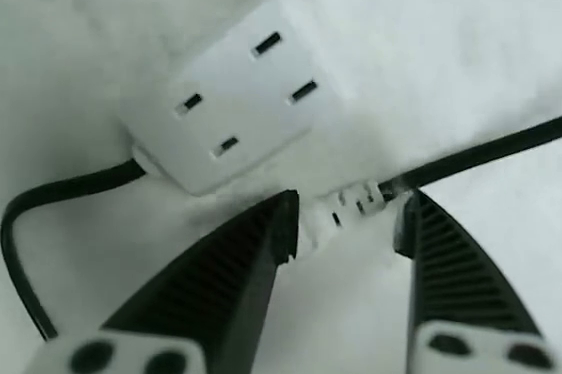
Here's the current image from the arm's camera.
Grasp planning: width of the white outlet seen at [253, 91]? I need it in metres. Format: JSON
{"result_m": 0.031}
